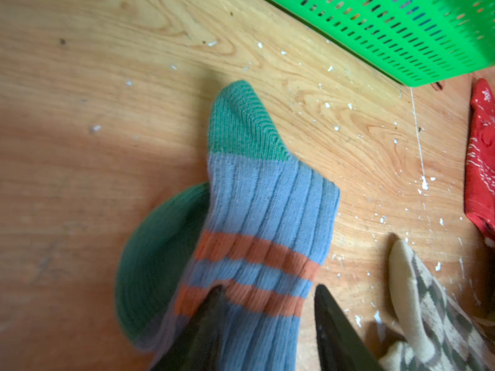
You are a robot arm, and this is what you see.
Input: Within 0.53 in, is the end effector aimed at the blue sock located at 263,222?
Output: no
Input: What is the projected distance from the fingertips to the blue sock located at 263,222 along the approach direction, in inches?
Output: 0.5 in
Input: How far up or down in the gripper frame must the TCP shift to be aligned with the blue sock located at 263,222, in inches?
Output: up: 1.1 in
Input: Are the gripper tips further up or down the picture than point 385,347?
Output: up
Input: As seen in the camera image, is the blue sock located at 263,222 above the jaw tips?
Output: yes
